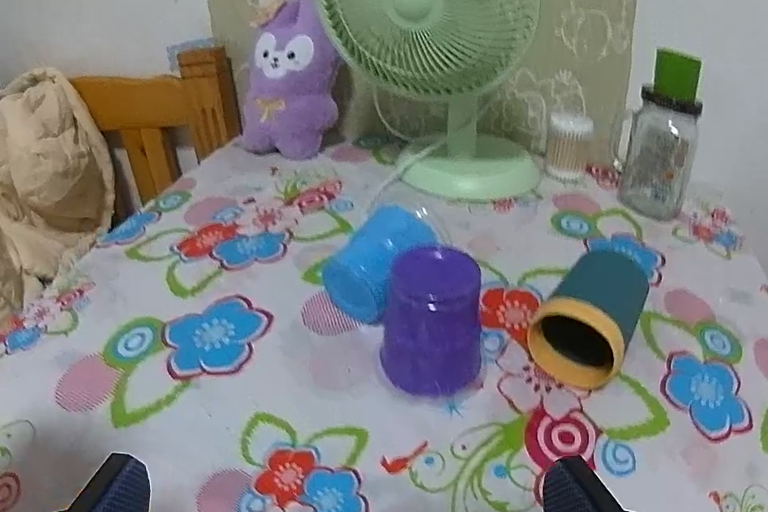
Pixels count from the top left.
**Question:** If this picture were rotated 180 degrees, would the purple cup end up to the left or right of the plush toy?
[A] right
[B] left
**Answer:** [B]

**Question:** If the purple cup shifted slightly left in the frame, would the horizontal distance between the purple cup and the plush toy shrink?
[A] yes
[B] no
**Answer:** [A]

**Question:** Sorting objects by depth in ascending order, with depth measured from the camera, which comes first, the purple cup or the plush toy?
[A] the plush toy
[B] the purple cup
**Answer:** [B]

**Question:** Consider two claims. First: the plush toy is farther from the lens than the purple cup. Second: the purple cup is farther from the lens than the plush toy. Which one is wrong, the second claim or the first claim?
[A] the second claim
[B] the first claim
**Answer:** [A]

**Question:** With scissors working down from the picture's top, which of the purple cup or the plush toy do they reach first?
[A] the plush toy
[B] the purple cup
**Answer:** [A]

